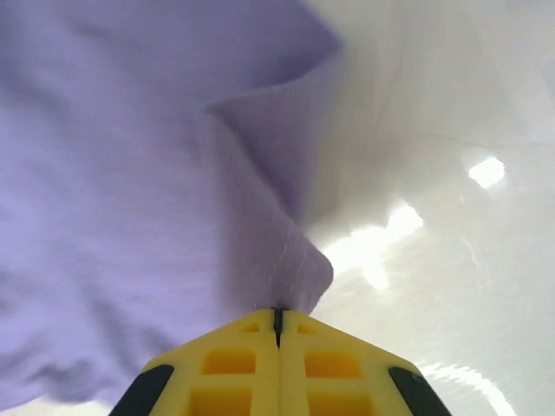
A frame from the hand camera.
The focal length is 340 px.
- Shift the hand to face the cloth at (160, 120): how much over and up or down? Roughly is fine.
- 40 mm left; 47 mm up
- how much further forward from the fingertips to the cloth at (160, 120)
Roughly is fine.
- 45 mm
